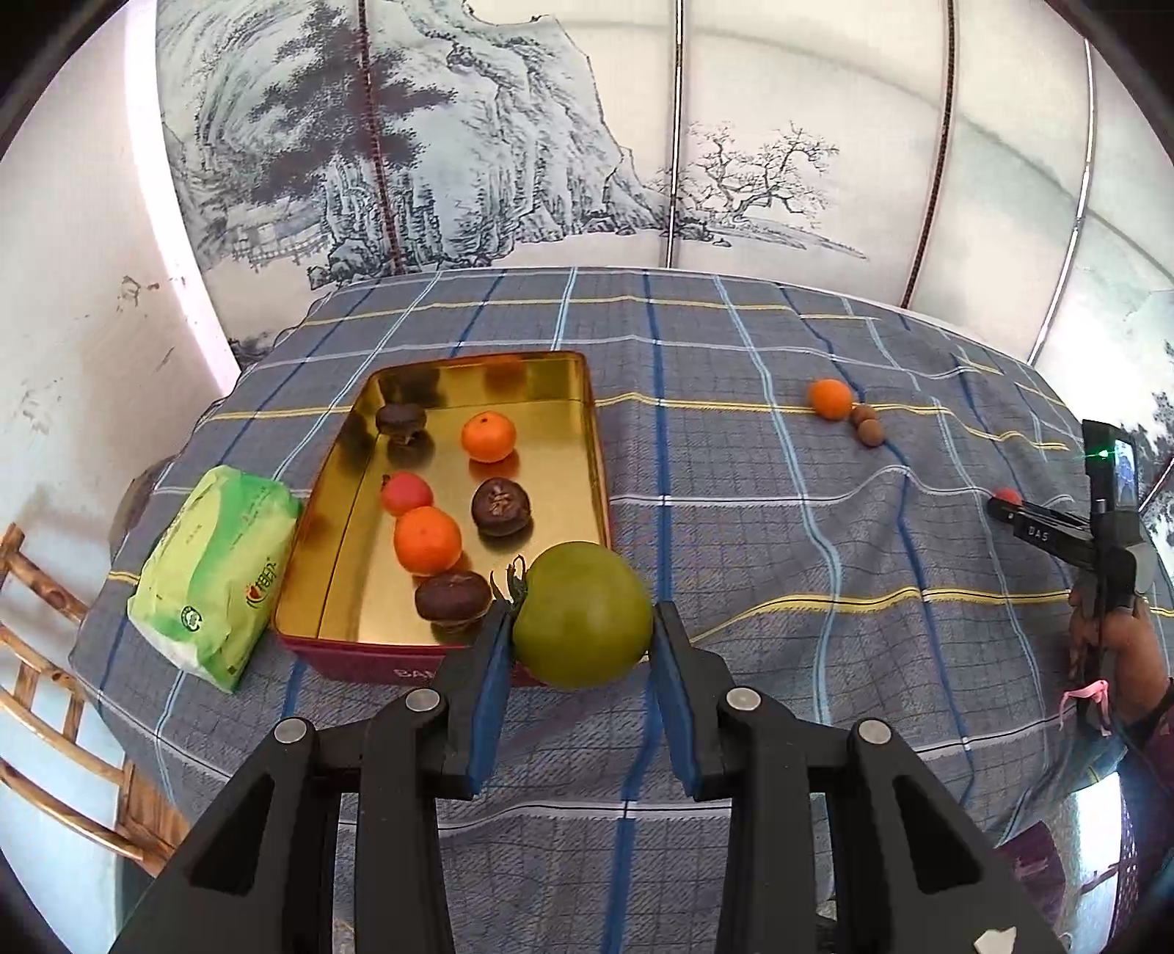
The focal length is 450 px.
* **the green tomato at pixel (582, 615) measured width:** 3 cm
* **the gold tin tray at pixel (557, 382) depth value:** 36 cm
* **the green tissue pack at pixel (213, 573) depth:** 19 cm
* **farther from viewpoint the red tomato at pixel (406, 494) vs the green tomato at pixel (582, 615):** the red tomato
